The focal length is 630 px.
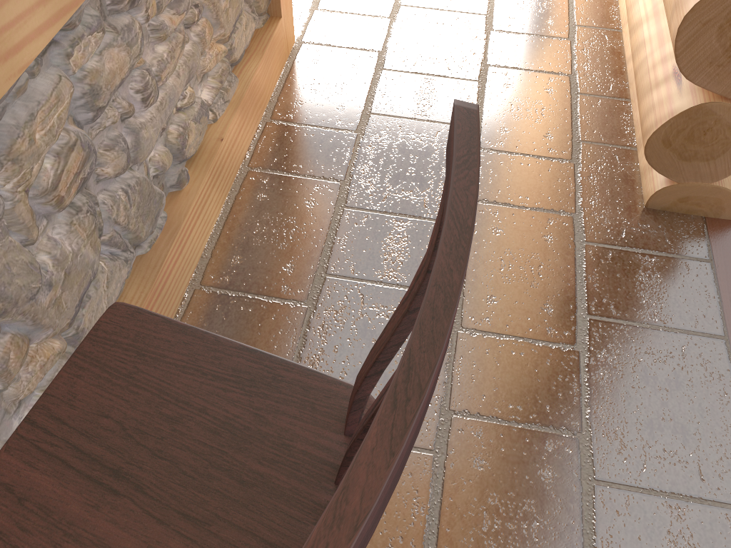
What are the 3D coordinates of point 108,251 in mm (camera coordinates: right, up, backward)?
(-655, 57, -1615)

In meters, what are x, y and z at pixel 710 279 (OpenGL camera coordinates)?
(1.11, -0.02, -2.03)

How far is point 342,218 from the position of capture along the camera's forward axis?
2.16 metres

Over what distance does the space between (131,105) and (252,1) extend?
0.94m

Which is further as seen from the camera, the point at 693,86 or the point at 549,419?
the point at 693,86

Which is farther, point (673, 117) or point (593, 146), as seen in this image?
point (593, 146)

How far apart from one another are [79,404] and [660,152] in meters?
1.87

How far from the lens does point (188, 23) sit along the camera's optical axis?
1.86 metres

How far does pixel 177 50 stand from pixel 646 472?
1689 mm

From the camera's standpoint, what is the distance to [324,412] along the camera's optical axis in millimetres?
806

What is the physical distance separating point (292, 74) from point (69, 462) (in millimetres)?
2168

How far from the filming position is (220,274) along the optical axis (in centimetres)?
201

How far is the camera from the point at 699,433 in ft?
5.61

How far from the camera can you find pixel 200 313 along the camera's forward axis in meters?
1.91

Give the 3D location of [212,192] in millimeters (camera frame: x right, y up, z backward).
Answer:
(-499, 266, -2063)

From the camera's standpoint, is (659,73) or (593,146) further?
(593,146)

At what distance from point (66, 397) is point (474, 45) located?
8.11ft

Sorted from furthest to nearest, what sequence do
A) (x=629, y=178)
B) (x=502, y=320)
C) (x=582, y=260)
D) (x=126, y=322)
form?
1. (x=629, y=178)
2. (x=582, y=260)
3. (x=502, y=320)
4. (x=126, y=322)

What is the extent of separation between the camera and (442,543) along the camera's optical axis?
5.01 ft

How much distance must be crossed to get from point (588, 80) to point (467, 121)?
98.2 inches

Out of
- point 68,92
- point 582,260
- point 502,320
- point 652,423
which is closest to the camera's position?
point 68,92

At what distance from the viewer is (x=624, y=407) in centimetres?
175

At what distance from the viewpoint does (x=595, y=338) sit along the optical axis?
189cm
